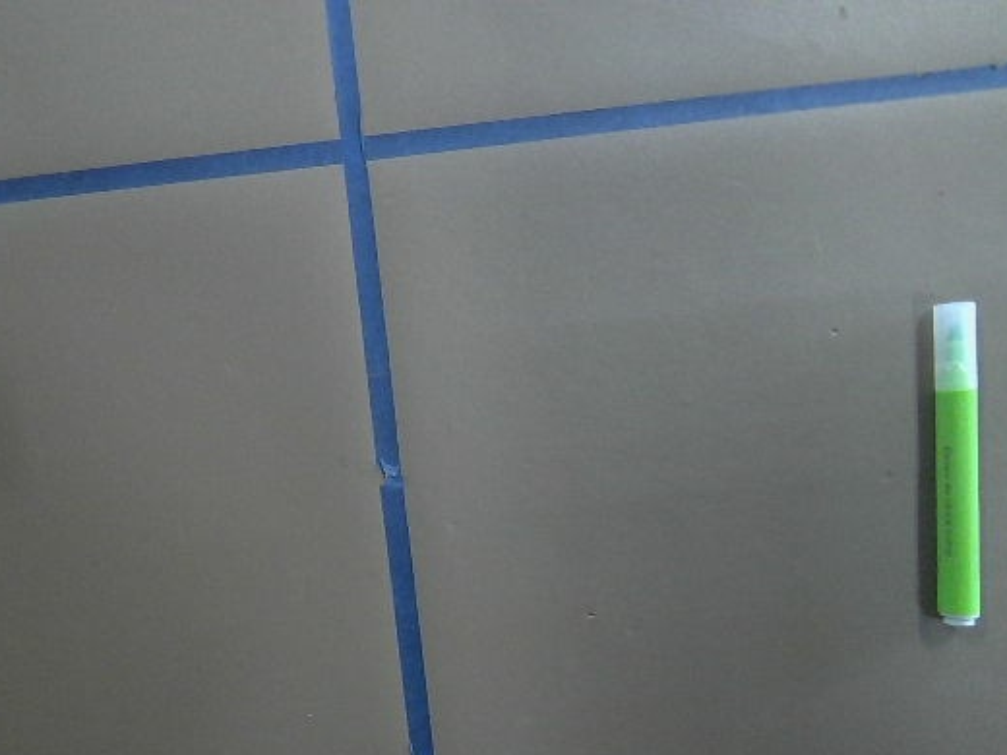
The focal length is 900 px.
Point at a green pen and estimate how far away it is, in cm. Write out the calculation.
Position in the image: (955, 328)
Endpoints: (954, 302), (959, 624)
Span in the image = sqrt((959 - 954)^2 + (624 - 302)^2) = 322 px
Physical span: about 13.5 cm
Depth = focal length * physical span / span in the image = 900 * 13.5 / 322 = 37.7 cm
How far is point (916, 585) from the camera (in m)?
0.382
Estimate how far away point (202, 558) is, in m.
0.382
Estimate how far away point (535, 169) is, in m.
0.373
